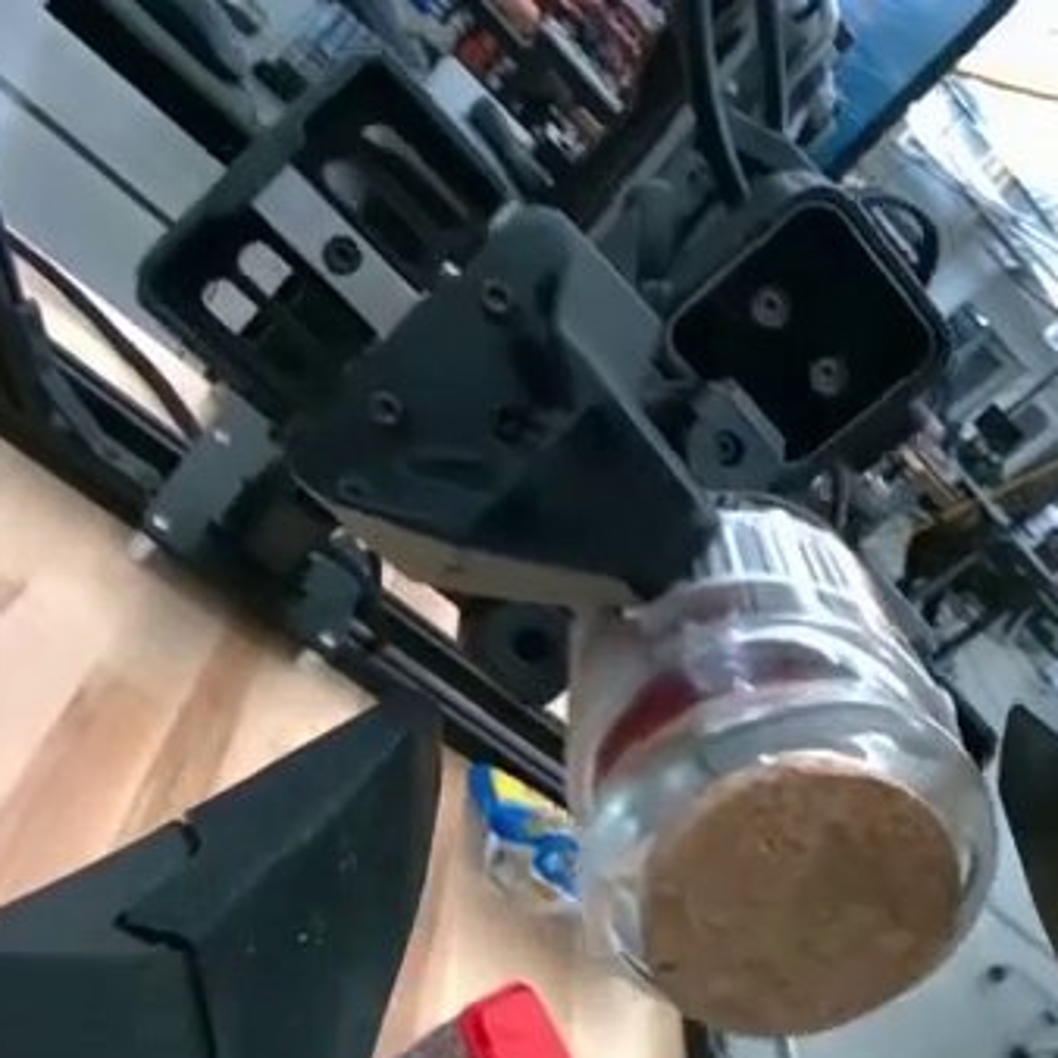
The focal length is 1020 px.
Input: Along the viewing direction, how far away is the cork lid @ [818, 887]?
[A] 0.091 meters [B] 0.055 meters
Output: [A] 0.091 meters
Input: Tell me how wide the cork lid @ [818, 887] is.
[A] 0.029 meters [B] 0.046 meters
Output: [A] 0.029 meters
